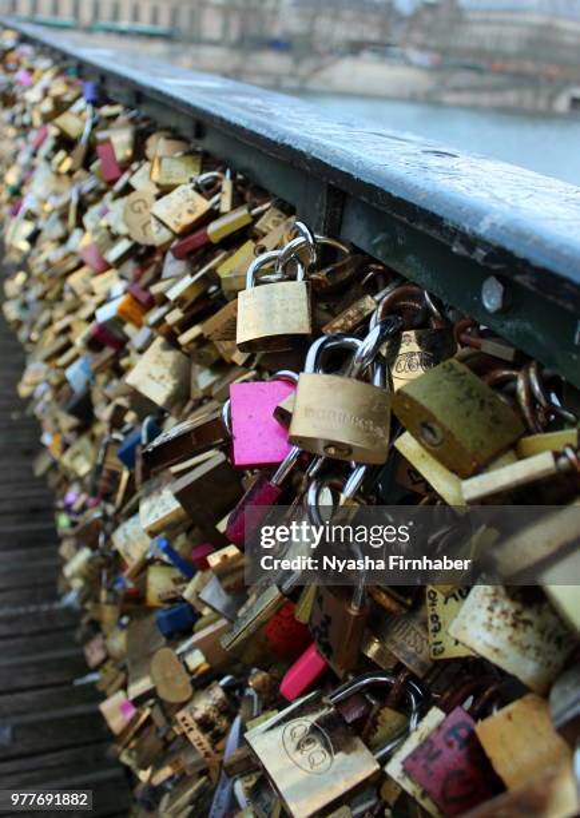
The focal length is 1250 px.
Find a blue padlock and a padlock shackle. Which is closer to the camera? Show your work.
Blue padlock: pixel (136, 441), depth ≈ 76.5 cm
Padlock shackle: pixel (389, 682), depth ≈ 48.6 cm
Compare the depths: 48.6 < 76.5
Answer: padlock shackle
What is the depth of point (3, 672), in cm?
79.6
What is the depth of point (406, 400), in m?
0.434
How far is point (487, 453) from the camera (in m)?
0.427
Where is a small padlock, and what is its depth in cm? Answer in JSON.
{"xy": [345, 401], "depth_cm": 45.8}
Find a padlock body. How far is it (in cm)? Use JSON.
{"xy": [457, 417], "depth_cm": 42.8}
